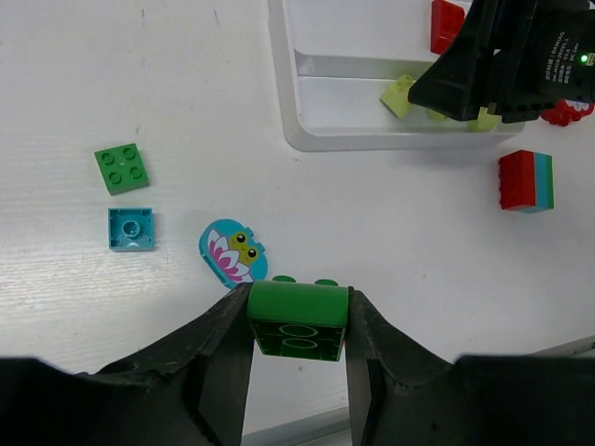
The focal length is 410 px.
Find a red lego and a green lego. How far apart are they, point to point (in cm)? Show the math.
Red lego: pixel (517, 166), depth ~ 45.2 cm
Green lego: pixel (120, 163), depth ~ 31.4 cm
Difference across the image ~ 38.1 cm
Depth difference = 45.2 - 31.4 = 13.8 cm
Distance = sqrt(difference across the image**2 + depth difference**2) = sqrt(38.1**2 + 13.8**2) = 40.5 cm
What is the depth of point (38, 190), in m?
0.308
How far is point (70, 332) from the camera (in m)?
0.307
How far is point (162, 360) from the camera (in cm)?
7.9
